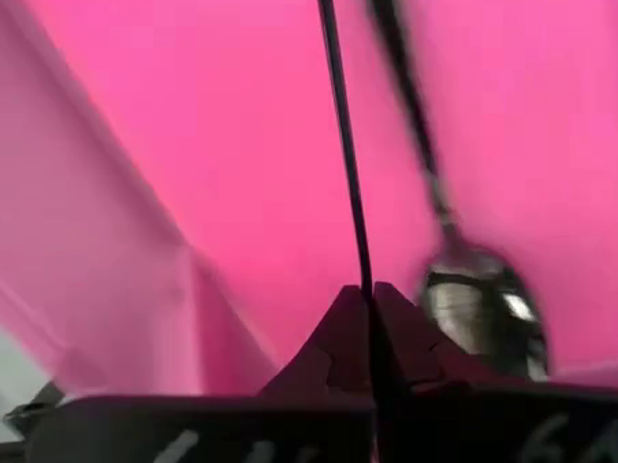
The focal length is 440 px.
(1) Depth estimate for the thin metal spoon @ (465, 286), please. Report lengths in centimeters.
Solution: 14.9 cm
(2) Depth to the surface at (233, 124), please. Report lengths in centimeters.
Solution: 14.1 cm
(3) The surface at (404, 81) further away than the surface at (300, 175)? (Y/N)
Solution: N
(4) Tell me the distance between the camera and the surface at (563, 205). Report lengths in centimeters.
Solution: 13.2 cm
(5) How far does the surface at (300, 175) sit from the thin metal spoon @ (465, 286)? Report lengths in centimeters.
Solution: 6.6 cm
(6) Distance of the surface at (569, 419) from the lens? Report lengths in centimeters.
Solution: 3.4 cm
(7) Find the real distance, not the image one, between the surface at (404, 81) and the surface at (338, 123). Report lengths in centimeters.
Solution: 2.2 cm
